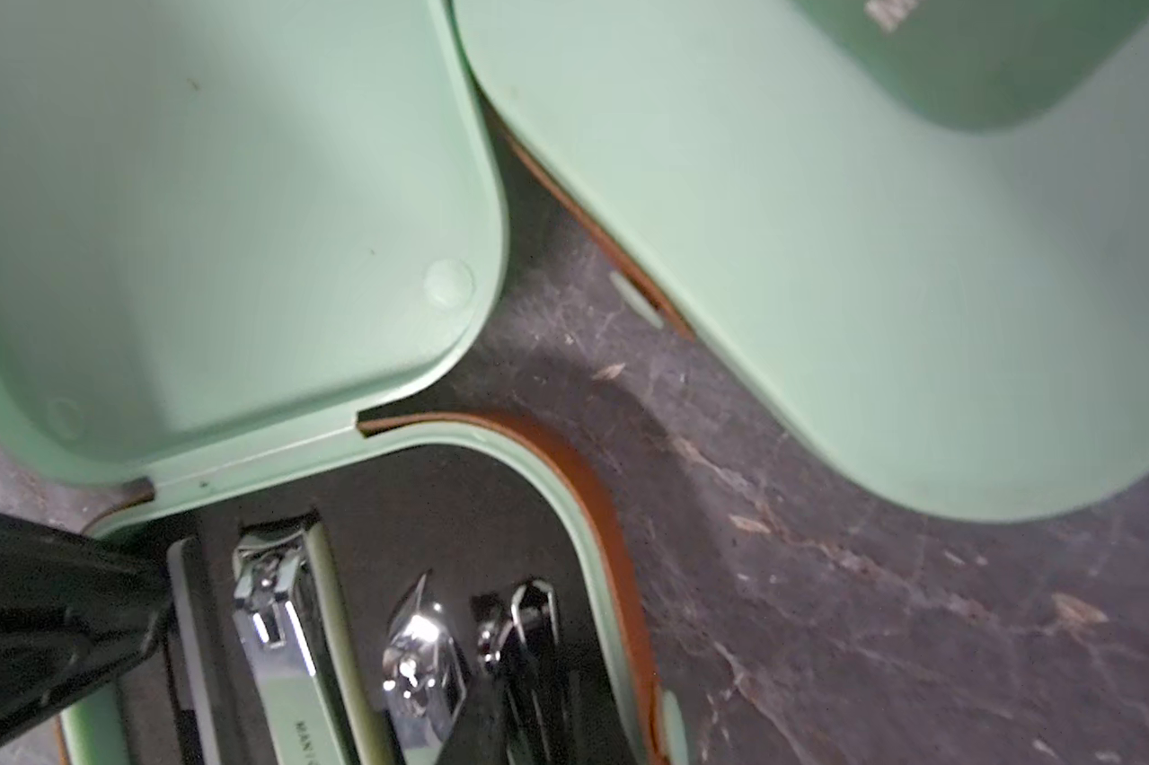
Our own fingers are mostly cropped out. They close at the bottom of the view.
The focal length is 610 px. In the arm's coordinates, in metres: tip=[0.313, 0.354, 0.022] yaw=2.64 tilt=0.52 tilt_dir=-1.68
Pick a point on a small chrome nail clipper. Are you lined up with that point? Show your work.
Small chrome nail clipper: at (525, 621)
Going straight down, the gripper lands at: (548, 715)
Error right in the picture ≈ -0.004 m
Error up in the picture ≈ 0.012 m
Picture right, in the arm's axes = (cos(yaw), sin(yaw)) = (cos(2.64), sin(2.64)) = (-0.877, 0.481)
Picture up, in the arm's axes = (-sin(yaw), cos(yaw)) = (-0.481, -0.877)
Move = error right * picture right + error up * picture up = -0.004 * (-0.877, 0.481) + 0.012 * (-0.481, -0.877) = (-0.002, -0.012) m
Goal = tip + move = (0.313, 0.354) + (-0.002, -0.012) = (0.311, 0.342) m
Distance to move = sqrt((-0.002)^2 + (-0.012)^2) = 0.012 m
Lined up (within 0.02 m)? 0.012 < 0.02, so yes
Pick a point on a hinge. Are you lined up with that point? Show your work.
Hinge: at (253, 460)
Going straight down, the gripper lands at: (548, 715)
Error right in the picture ≈ -0.053 m
Error up in the picture ≈ 0.037 m
Picture right, in the arm's axes = (cos(yaw), sin(yaw)) = (cos(2.64), sin(2.64)) = (-0.877, 0.481)
Picture up, in the arm's axes = (-sin(yaw), cos(yaw)) = (-0.481, -0.877)
Move = error right * picture right + error up * picture up = -0.053 * (-0.877, 0.481) + 0.037 * (-0.481, -0.877) = (0.029, -0.058) m
Goal = tip + move = (0.313, 0.354) + (0.029, -0.058) = (0.342, 0.296) m
Distance to move = sqrt(0.029^2 + (-0.058)^2) = 0.065 m
Lined up (within 0.02 m)? 0.065 >= 0.02, so no
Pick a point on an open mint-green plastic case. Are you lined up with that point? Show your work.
Open mint-green plastic case: at (138, 134)
Going straight down, the gripper lands at: (548, 715)
Error right in the picture ≈ -0.066 m
Error up in the picture ≈ 0.088 m
Picture right, in the arm's axes = (cos(yaw), sin(yaw)) = (cos(2.64), sin(2.64)) = (-0.877, 0.481)
Picture up, in the arm's axes = (-sin(yaw), cos(yaw)) = (-0.481, -0.877)
Move = error right * picture right + error up * picture up = -0.066 * (-0.877, 0.481) + 0.088 * (-0.481, -0.877) = (0.016, -0.109) m
Goal = tip + move = (0.313, 0.354) + (0.016, -0.109) = (0.329, 0.245) m
Distance to move = sqrt(0.016^2 + (-0.109)^2) = 0.110 m
Lined up (within 0.02 m)? 0.110 >= 0.02, so no
